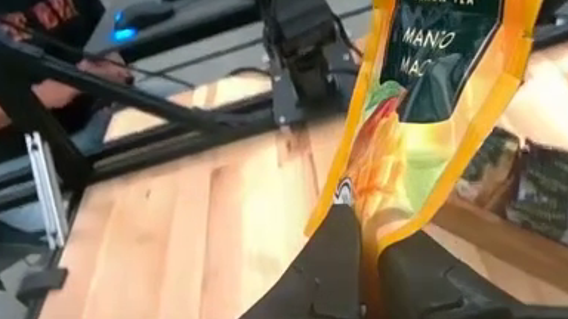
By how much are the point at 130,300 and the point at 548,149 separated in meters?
0.435

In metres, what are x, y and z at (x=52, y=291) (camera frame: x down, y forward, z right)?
(0.152, 0.571, -0.266)

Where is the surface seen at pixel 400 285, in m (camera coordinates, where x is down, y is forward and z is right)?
(0.019, 0.070, 0.017)

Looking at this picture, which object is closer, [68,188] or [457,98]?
[457,98]

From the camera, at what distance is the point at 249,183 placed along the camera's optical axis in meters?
0.601

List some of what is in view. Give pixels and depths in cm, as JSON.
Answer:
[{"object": "wooden tray", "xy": [537, 256], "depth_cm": 37.6}]

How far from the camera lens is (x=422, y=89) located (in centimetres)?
10.4

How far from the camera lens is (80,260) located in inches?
23.39

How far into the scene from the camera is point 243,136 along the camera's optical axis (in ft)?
2.205

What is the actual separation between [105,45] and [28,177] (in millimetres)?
303

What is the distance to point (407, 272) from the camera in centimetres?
7.2

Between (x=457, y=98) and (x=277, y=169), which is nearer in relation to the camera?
(x=457, y=98)

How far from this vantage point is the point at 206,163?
660 millimetres

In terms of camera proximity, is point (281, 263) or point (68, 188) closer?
point (281, 263)

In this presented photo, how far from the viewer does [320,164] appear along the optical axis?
1.916ft

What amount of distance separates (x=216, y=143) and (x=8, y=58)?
27.0cm

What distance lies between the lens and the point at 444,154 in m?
0.096

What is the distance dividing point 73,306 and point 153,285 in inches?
3.76
